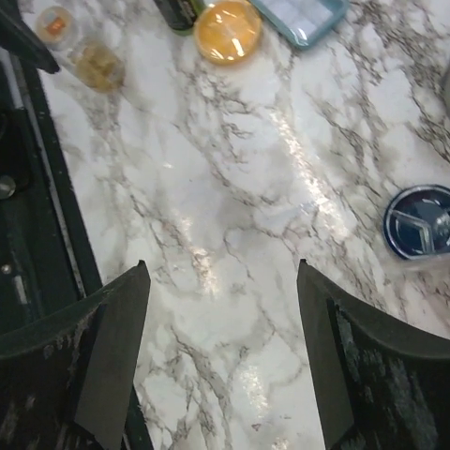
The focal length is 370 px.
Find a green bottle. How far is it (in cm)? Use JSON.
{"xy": [181, 13], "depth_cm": 39.2}
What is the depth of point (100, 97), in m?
0.444
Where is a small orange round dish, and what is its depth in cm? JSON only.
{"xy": [229, 27], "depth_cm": 40.2}
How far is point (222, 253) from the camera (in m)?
0.379
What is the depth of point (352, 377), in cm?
8.3
